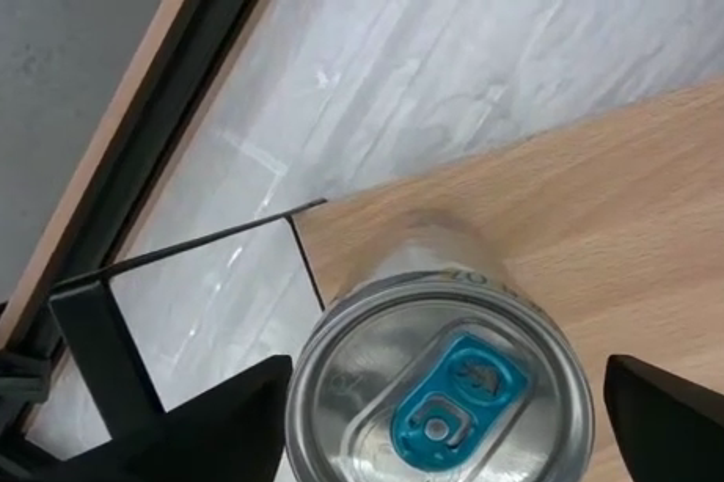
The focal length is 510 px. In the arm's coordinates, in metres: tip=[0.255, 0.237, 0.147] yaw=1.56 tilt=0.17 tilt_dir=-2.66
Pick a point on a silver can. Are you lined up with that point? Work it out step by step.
Silver can: at (440, 424)
Spot straight below the gripper: (444, 376)
Error right in the picture ~ -0.001 m
Error up in the picture ~ 0.003 m
Picture right, in the arm's axes = (cos(yaw), sin(yaw)) = (cos(1.56), sin(1.56)) = (0.011, 1.000)
Picture up, in the arm's axes = (-sin(yaw), cos(yaw)) = (-1.000, 0.011)
Move = error right * picture right + error up * picture up = -0.001 * (0.011, 1.000) + 0.003 * (-1.000, 0.011) = (-0.003, -0.001) m
New position = tip + move = (0.255, 0.237) + (-0.003, -0.001) = (0.252, 0.236) m
Length of the move = sqrt((-0.003)**2 + (-0.001)**2) = 0.003 m
Lined up (within 0.02 m)? 0.003 < 0.02, so yes
